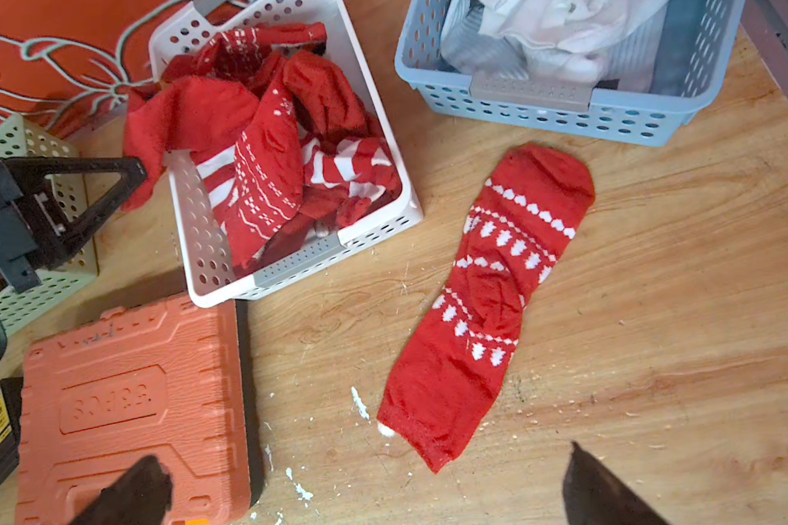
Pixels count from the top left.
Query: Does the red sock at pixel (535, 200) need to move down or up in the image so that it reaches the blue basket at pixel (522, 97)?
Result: up
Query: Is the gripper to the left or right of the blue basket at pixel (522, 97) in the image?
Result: left
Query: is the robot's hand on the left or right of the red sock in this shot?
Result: left
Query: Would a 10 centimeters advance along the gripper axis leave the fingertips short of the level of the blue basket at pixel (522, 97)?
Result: yep
